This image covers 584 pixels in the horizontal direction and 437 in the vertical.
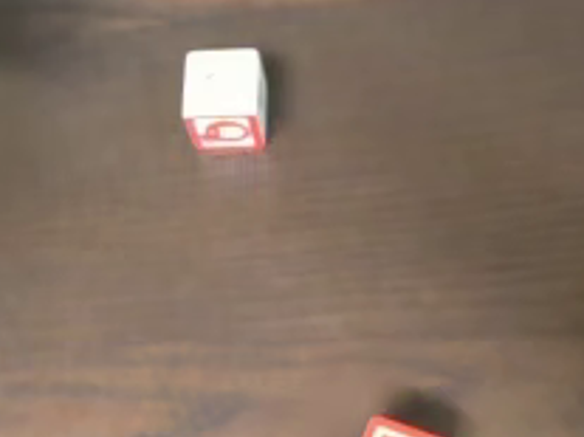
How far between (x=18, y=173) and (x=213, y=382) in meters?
0.130

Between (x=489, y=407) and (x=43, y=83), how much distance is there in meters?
0.242

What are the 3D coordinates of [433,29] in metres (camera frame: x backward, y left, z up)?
(-0.412, -0.062, 0.082)

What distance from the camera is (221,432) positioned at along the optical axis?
0.347 m

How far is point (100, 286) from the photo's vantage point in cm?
37.7

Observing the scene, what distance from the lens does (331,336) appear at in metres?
0.358

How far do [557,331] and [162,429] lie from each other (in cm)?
15.7

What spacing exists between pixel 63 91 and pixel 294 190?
0.385 feet

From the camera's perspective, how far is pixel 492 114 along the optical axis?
0.392m

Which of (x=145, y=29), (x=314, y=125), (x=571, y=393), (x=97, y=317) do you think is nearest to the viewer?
(x=571, y=393)

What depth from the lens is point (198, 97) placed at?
0.376 m

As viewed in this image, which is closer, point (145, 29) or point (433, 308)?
point (433, 308)

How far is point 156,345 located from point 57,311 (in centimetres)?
4.5

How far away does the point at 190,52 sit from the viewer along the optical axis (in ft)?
1.264

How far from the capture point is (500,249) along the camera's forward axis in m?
0.366

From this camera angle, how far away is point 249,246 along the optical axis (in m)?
0.378

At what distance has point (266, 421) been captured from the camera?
0.347m

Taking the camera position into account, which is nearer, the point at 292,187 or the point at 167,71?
the point at 292,187

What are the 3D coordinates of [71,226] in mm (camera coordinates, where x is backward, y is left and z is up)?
(-390, 93, -4)

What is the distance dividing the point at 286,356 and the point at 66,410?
0.090 m

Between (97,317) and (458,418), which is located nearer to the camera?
(458,418)

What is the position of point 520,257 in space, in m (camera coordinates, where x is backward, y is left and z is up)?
(-0.364, -0.091, -0.016)

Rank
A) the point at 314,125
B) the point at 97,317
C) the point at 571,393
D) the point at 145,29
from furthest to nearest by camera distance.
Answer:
the point at 145,29, the point at 314,125, the point at 97,317, the point at 571,393
